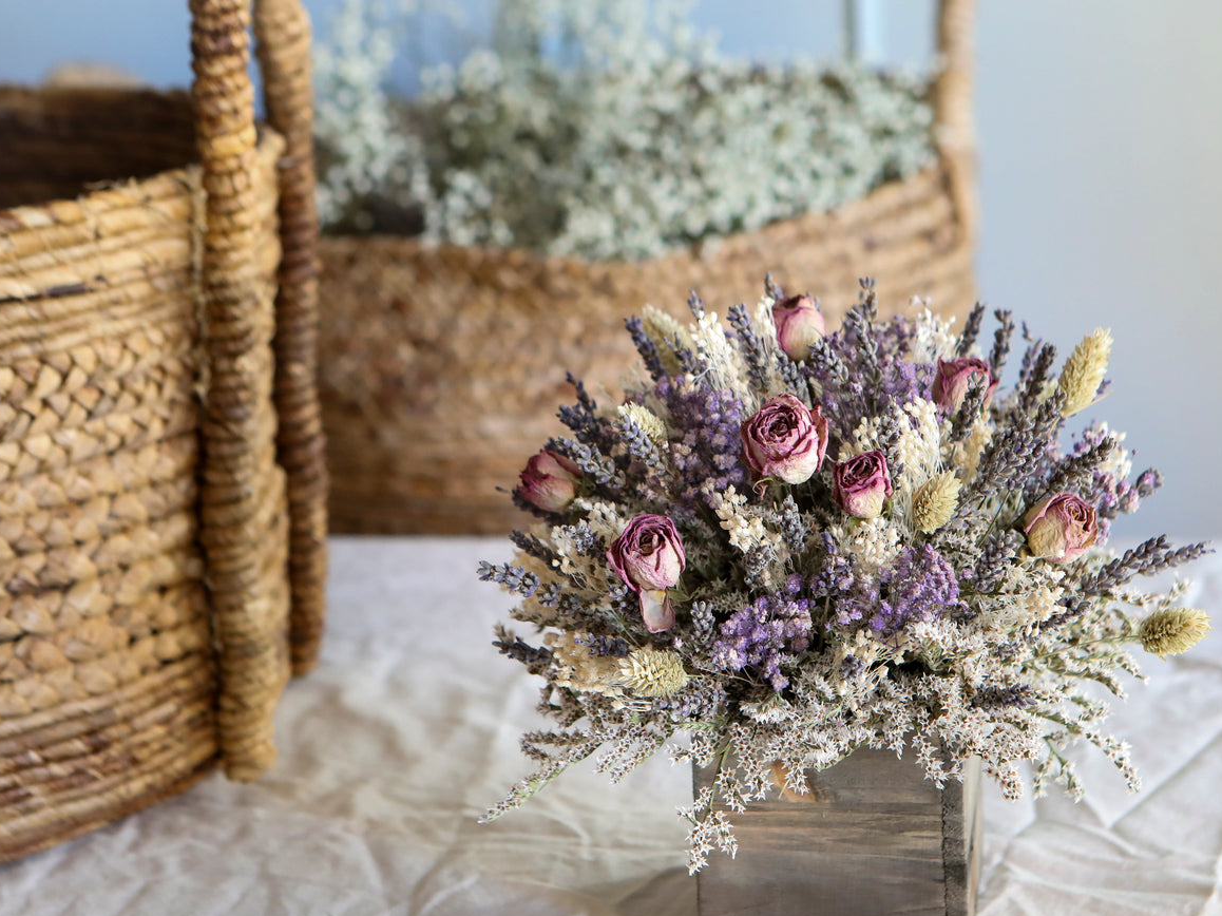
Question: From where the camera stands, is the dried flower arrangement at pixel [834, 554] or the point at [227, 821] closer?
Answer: the dried flower arrangement at pixel [834, 554]

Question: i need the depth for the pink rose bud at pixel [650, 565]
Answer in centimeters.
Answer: 91.9 cm

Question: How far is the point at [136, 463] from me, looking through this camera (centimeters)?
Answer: 114.9 cm

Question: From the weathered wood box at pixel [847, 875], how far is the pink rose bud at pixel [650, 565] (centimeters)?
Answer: 19.4 cm

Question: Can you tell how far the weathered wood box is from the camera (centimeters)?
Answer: 100.8 cm

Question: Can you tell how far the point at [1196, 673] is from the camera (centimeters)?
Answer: 129.9 cm

